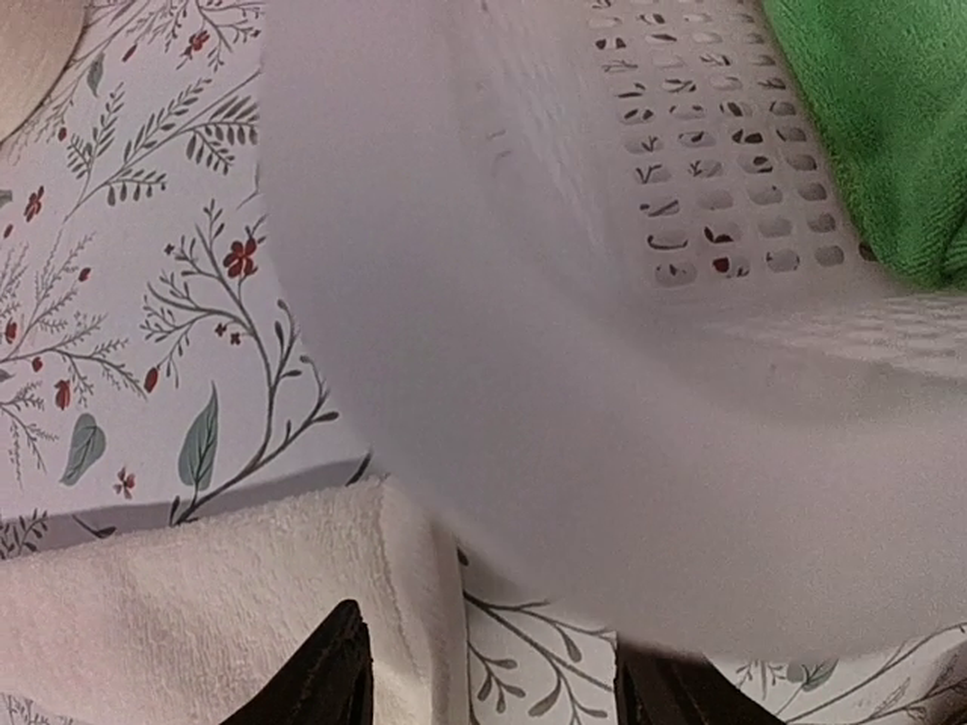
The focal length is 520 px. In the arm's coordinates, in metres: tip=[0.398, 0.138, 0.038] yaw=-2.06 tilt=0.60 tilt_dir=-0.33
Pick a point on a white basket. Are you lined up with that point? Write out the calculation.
White basket: at (599, 305)
Where the gripper would land if it went straight down: (506, 580)
Gap right in the picture ≈ 0.026 m
Gap up in the picture ≈ 0.070 m
Picture right, in the arm's axes = (cos(yaw), sin(yaw)) = (cos(-2.06), sin(-2.06)) = (-0.470, -0.883)
Picture up, in the arm's axes = (-sin(yaw), cos(yaw)) = (0.883, -0.470)
Move = gap right × picture right + gap up × picture up = 0.026 × (-0.470, -0.883) + 0.070 × (0.883, -0.470) = (0.050, -0.056) m
Goal = tip + move = (0.398, 0.138) + (0.050, -0.056) = (0.448, 0.082) m
Distance to move = √(0.050² + (-0.056)²) = 0.075 m
Lined up (within 0.02 m)? 0.075 ≥ 0.02, so no
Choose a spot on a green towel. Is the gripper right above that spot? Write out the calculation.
Green towel: at (878, 64)
Where the gripper would land if it went straight down: (506, 580)
Gap right in the picture ≈ 0.105 m
Gap up in the picture ≈ 0.124 m
Picture right, in the arm's axes = (cos(yaw), sin(yaw)) = (cos(-2.06), sin(-2.06)) = (-0.470, -0.883)
Picture up, in the arm's axes = (-sin(yaw), cos(yaw)) = (0.883, -0.470)
Move = gap right × picture right + gap up × picture up = 0.105 × (-0.470, -0.883) + 0.124 × (0.883, -0.470) = (0.060, -0.151) m
Goal = tip + move = (0.398, 0.138) + (0.060, -0.151) = (0.458, -0.013) m
Distance to move = √(0.060² + (-0.151)²) = 0.162 m
Lined up (within 0.02 m)? 0.162 ≥ 0.02, so no
